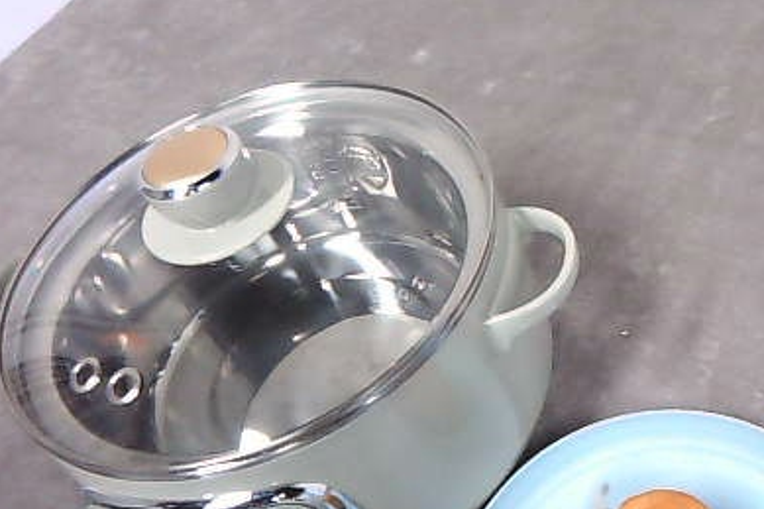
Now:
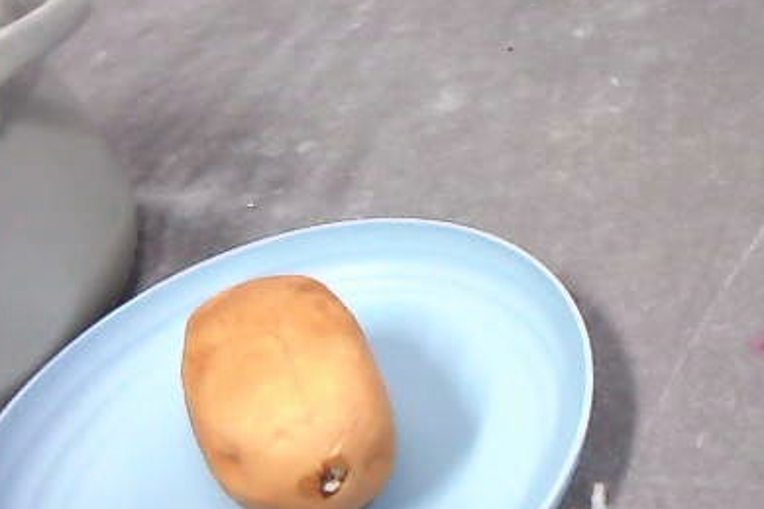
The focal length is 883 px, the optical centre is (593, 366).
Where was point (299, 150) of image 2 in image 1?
[660, 272]
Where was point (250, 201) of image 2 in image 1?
[623, 326]
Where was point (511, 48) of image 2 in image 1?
out of view
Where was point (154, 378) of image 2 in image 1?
[564, 504]
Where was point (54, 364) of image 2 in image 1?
[506, 489]
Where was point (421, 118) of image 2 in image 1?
[763, 266]
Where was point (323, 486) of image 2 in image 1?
out of view
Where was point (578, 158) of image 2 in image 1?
out of view
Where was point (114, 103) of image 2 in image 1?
[505, 159]
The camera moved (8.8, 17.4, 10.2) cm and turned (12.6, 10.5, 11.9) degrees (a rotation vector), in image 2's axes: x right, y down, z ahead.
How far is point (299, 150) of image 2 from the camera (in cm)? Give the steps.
Same point in image 1: (660, 272)
Lens distortion: small
Corrected for the turn = (660, 272) rotated by (-12.6, -10.5, -11.9) degrees = (498, 471)
Disparity in y = 471 - 150 = 321 px
Pixels from centre = 471 - 366 = 105 px
Depth = (focal length · move down - pixels from centre · move ahead) / disparity = (883 · 17.4 - 105 · 10.2) / 321 = (15364.2 - 1071) / 321 = 14293.2 / 321 = 44.5 cm
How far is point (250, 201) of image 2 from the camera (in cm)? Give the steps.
Same point in image 1: (623, 326)
Lens distortion: small
Corrected for the turn = (623, 326) rotated by (-12.6, -10.5, -11.9) degrees = (471, 533)
Disparity in y = 533 - 201 = 332 px
Pixels from centre = 533 - 366 = 167 px
Depth = (focal length · move down - pixels from centre · move ahead) / disparity = (883 · 17.4 - 167 · 10.2) / 332 = (15364.2 - 1703.4) / 332 = 13660.8 / 332 = 41.1 cm
